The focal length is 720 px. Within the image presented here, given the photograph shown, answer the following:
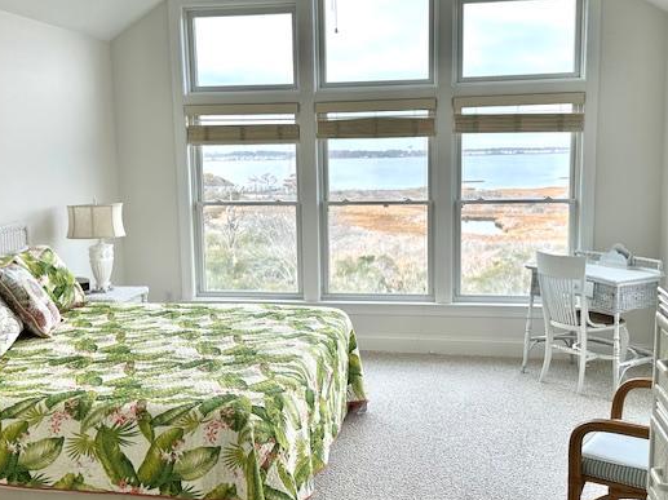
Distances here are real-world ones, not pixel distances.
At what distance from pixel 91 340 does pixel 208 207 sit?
2.46 meters

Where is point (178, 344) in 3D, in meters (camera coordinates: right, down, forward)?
(-0.74, 0.45, 3.43)

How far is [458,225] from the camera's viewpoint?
5452mm

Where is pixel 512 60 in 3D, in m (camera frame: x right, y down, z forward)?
(1.30, -1.38, 5.21)

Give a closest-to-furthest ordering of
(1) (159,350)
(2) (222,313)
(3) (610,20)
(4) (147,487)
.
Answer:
(4) (147,487) → (1) (159,350) → (2) (222,313) → (3) (610,20)

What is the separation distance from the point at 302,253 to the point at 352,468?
95.9 inches

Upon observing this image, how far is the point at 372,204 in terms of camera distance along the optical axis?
5607mm

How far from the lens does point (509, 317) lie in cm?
536

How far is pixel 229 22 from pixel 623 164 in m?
3.14

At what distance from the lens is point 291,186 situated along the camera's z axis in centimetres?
569

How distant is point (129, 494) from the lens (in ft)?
8.46

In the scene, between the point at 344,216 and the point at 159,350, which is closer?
the point at 159,350

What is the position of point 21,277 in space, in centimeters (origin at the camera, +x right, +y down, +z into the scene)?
(-156, 14, 359)

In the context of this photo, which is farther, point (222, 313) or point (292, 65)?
point (292, 65)

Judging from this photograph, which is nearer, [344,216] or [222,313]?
[222,313]

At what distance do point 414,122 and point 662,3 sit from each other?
1.82 m

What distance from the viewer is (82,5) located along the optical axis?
4.86 meters

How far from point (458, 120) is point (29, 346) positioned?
3.30 m

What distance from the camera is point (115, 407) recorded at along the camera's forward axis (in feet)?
8.48

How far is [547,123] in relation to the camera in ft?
16.9

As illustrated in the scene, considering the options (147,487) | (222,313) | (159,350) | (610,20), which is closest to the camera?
(147,487)

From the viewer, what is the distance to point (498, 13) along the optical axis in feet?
17.1

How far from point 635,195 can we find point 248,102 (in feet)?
9.65
